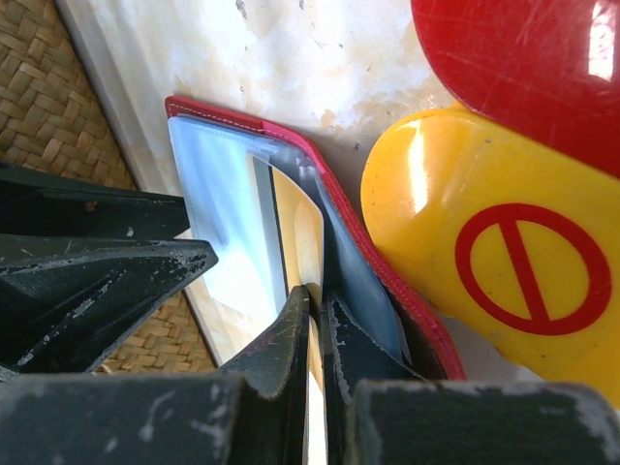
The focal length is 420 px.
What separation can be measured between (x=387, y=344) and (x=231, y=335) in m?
0.177

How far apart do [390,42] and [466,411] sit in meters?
0.089

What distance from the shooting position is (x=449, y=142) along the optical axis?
0.065m

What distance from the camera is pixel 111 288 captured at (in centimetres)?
16.3

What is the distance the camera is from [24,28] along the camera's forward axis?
203 millimetres

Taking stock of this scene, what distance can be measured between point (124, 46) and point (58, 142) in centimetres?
6.5

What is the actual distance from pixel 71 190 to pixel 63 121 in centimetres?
6.3

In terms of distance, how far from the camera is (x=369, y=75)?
0.106m

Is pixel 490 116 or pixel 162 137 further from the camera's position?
pixel 162 137

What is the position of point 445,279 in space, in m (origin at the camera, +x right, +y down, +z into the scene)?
(0.025, 0.009, 0.077)

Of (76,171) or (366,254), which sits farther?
(76,171)

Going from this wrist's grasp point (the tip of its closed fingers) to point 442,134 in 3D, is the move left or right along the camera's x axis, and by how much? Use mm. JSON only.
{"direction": "right", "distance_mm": 17}

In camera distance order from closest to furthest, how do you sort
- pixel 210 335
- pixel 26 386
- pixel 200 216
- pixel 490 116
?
pixel 26 386 < pixel 490 116 < pixel 200 216 < pixel 210 335

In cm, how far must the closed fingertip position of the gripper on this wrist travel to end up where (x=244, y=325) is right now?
10.3

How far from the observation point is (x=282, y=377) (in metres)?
0.073

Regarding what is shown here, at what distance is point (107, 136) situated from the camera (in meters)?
0.234

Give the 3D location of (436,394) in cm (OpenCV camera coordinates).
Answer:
(1.0, 1.3, 3.2)

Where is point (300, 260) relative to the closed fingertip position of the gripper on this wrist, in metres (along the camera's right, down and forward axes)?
(-0.007, -0.012, -0.005)

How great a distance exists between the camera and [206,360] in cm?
29.4

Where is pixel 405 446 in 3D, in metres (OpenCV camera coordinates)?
(0.007, 0.016, 0.030)

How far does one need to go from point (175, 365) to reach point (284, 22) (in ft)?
0.756

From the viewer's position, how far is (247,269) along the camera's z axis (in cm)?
19.0

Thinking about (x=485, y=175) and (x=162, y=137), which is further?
(x=162, y=137)

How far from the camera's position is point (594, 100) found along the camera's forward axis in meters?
0.048

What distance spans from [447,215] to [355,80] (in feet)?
0.182

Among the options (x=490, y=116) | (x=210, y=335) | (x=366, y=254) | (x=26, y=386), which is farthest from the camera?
(x=210, y=335)

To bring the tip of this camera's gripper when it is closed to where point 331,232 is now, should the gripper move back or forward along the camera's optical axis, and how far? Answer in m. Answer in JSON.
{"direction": "back", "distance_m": 0.033}
